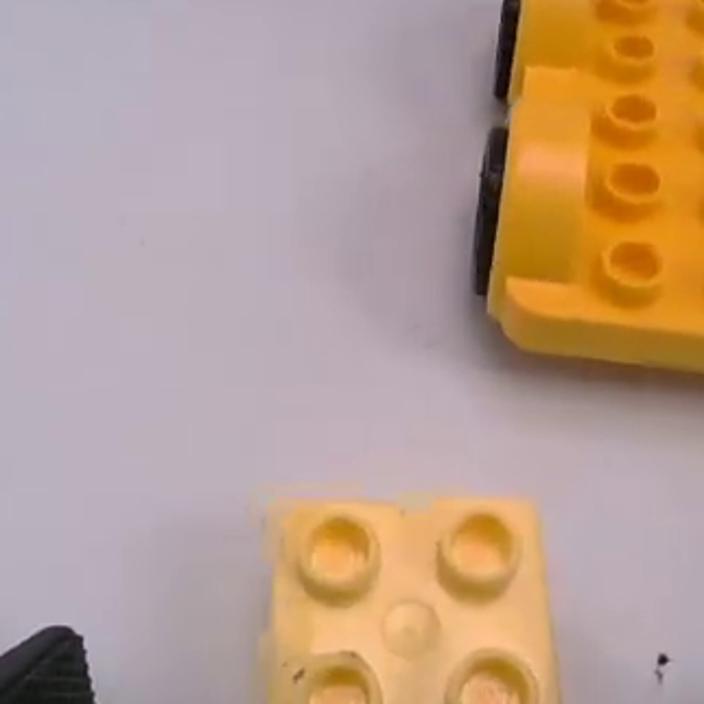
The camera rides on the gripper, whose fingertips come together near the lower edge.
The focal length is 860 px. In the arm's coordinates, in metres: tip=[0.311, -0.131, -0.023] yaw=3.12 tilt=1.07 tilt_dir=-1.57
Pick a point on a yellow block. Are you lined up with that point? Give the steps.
Yellow block: pixel (409, 628)
Spot straight below the gripper: (421, 670)
Offset right in the picture ~ -0.001 m
Offset up in the picture ~ 0.003 m
Picture right, in the arm's axes = (cos(yaw), sin(yaw)) = (cos(3.12), sin(3.12)) = (-1.000, 0.022)
Picture up, in the arm's axes = (-sin(yaw), cos(yaw)) = (-0.022, -1.000)
Move = offset right * picture right + offset up * picture up = -0.001 * (-1.000, 0.022) + 0.003 * (-0.022, -1.000) = (0.001, -0.003) m
Goal = tip + move = (0.311, -0.131) + (0.001, -0.003) = (0.312, -0.134) m
Length of the move = sqrt(0.001**2 + (-0.003)**2) = 0.003 m
Lined up (within 0.02 m)? 0.003 < 0.02, so yes
